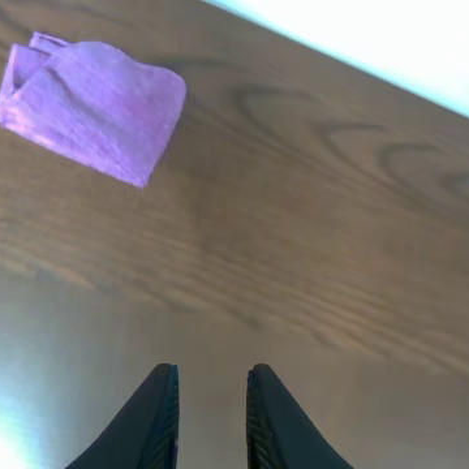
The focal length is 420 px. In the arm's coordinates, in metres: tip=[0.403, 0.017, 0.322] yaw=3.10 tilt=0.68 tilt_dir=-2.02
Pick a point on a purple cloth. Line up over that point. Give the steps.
Purple cloth: at (89, 102)
Spot straight below the gripper: (99, 319)
Offset right in the picture ≈ -0.023 m
Offset up in the picture ≈ 0.200 m
Picture right, in the arm's axes = (cos(yaw), sin(yaw)) = (cos(3.10), sin(3.10)) = (-0.999, 0.042)
Picture up, in the arm's axes = (-sin(yaw), cos(yaw)) = (-0.042, -0.999)
Move = offset right * picture right + offset up * picture up = -0.023 * (-0.999, 0.042) + 0.200 * (-0.042, -0.999) = (0.015, -0.201) m
New position = tip + move = (0.403, 0.017) + (0.015, -0.201) = (0.418, -0.184) m
Length of the move = sqrt(0.015^2 + (-0.201)^2) = 0.202 m
Already lined up (within 0.02 m)? 0.202 >= 0.02, so no
